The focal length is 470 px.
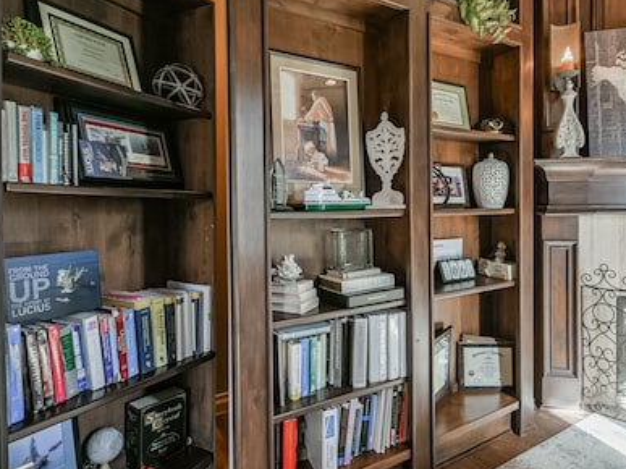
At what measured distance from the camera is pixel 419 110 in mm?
2003

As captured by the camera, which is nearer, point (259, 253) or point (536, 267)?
point (259, 253)

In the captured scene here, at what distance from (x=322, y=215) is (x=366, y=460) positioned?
1052 millimetres

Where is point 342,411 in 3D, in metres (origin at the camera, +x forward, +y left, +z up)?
(2.02, -0.13, -0.73)

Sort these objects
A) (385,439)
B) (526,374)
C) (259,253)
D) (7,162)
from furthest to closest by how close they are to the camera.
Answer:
1. (526,374)
2. (385,439)
3. (259,253)
4. (7,162)

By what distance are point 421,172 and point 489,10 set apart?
87cm

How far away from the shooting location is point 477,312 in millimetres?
2761

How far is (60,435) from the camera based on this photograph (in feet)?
5.56

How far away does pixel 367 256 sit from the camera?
2.16 meters

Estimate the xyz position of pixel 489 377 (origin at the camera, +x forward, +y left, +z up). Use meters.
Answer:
(2.64, -0.99, -0.79)

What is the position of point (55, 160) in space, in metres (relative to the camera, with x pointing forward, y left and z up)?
(1.52, 0.78, 0.23)

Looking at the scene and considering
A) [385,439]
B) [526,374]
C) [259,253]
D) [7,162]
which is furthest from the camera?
[526,374]

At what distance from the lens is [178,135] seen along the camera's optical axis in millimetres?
1968

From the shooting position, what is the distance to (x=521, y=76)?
2.37 m

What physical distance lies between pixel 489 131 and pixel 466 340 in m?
1.17

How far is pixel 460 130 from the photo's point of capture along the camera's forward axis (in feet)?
7.27

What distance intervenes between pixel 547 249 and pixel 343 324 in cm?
141

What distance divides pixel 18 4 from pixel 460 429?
8.05 ft

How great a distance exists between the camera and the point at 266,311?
67.4 inches

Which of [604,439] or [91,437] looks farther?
[604,439]

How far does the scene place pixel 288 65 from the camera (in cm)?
200

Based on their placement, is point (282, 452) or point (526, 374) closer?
point (282, 452)

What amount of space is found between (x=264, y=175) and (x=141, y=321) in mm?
670
